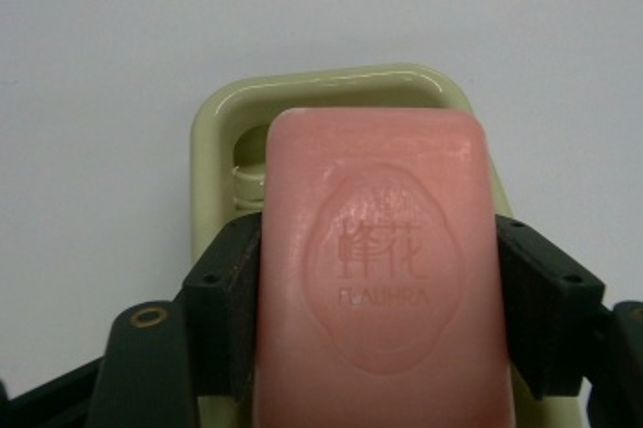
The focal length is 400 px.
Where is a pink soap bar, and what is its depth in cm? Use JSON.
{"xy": [381, 366], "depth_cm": 7.4}
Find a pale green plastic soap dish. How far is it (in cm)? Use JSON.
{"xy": [239, 110], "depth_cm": 12.1}
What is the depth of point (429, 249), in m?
0.078
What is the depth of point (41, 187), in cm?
14.1
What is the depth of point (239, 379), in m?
0.074
